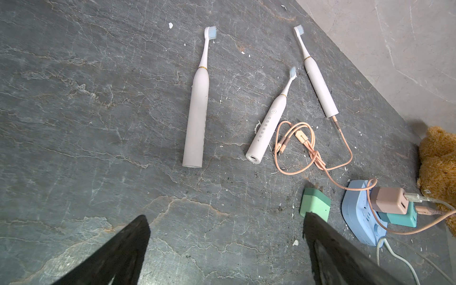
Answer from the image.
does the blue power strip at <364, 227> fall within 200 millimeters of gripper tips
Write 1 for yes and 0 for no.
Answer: 0
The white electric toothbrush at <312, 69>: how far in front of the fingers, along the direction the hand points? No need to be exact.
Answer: 13 inches.
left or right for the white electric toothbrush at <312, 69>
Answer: Confirmed: right.
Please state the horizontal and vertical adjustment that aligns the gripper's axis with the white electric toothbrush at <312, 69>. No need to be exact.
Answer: It's 8 inches to the right and 2 inches up.
